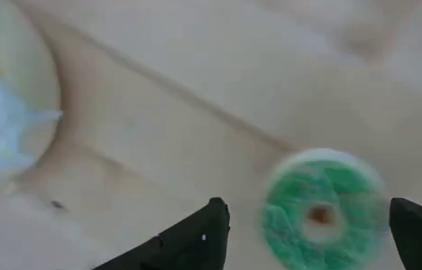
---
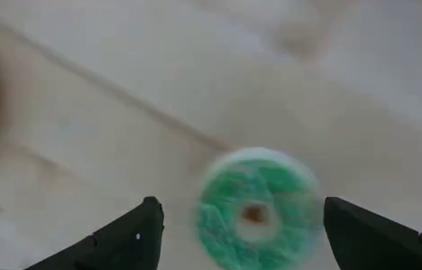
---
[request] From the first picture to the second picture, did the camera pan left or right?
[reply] Right.
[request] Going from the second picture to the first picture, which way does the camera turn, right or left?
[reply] Left.
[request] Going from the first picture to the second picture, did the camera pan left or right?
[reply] Right.
